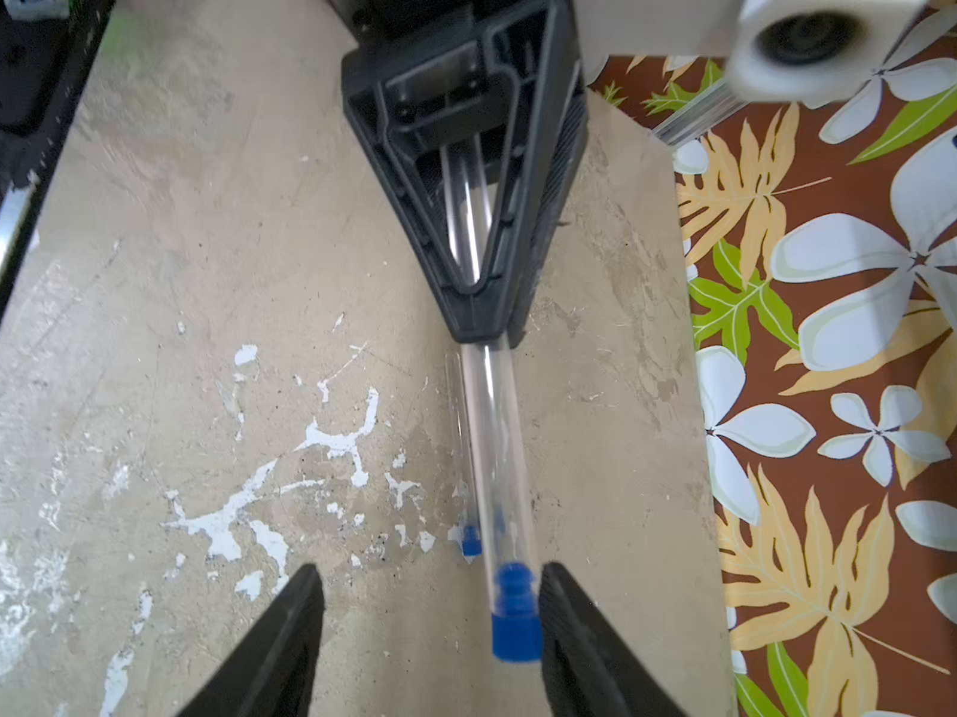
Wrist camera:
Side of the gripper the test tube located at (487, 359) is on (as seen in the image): right
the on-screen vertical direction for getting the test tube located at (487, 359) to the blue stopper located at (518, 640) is down
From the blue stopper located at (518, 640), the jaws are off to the left as seen in the photo.
